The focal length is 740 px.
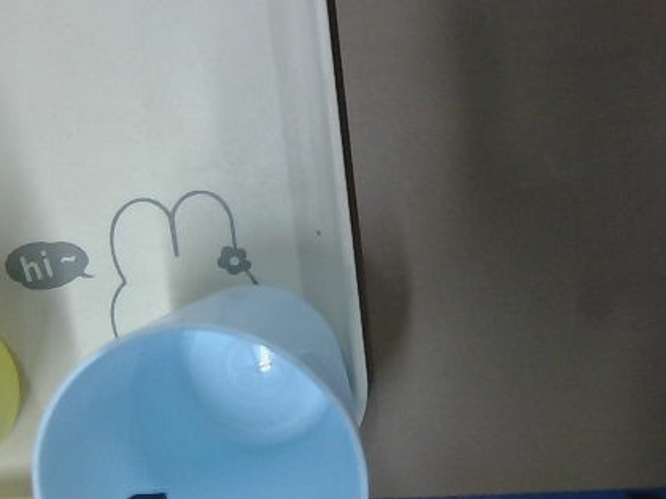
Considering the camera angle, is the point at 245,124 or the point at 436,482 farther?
the point at 436,482

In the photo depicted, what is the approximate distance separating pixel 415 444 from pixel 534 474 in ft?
0.137

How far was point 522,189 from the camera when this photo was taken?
233mm

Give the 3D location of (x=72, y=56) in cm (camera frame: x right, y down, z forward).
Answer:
(-8.2, -6.1, 23.3)

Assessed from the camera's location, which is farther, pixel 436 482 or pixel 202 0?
pixel 436 482

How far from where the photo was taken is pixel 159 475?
212mm

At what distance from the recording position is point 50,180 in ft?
0.790

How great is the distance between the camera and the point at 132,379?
210 millimetres

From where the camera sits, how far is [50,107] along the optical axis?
0.776 ft

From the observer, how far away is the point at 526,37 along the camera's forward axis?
225 millimetres

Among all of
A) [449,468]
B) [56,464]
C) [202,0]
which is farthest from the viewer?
[449,468]

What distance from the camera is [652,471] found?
24.8 cm

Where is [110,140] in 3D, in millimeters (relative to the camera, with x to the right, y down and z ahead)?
(-71, -35, 237)

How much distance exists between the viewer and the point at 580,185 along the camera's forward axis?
232 millimetres

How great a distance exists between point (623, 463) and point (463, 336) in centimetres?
7.0

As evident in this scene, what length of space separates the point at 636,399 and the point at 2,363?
209 millimetres

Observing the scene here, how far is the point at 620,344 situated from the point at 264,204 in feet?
0.410

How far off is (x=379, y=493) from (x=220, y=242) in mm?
103

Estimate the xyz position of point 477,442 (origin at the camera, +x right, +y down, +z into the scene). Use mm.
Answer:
(49, 66, 250)

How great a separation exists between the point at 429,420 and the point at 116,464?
0.104 metres

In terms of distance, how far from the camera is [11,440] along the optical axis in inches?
10.18

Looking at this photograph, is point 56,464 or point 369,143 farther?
point 369,143

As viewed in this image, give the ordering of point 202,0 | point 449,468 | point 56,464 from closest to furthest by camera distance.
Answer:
point 56,464
point 202,0
point 449,468
